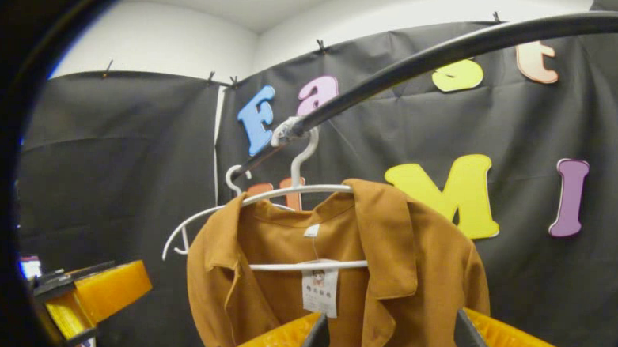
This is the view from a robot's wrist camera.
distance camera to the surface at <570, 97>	52.9 centimetres
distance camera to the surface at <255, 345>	9.4 centimetres
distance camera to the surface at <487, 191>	63.5 centimetres
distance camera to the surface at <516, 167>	60.7 centimetres
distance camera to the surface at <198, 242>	28.7 centimetres
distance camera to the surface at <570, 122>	51.9 centimetres
